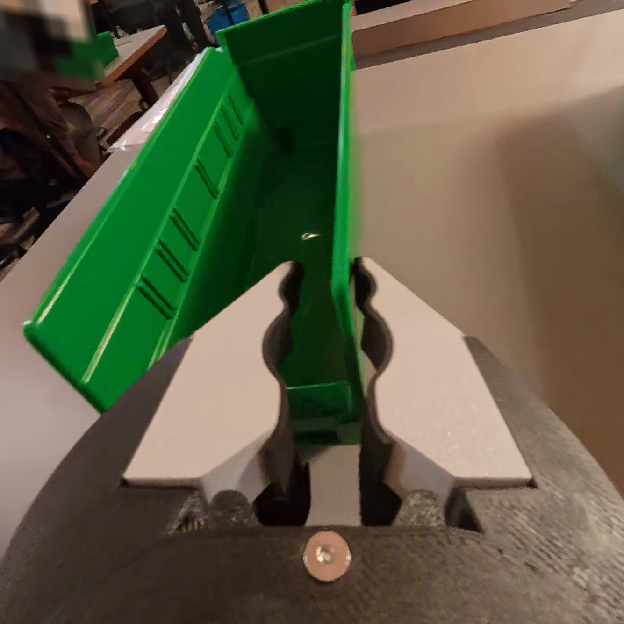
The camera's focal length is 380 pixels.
depth reading for the surface at column 602, row 55 - 302 millimetres
range offset the surface at column 195, row 98 behind the surface at column 135, row 421 - 159 millimetres
the surface at column 207, row 13 distance to camera - 4194 millimetres
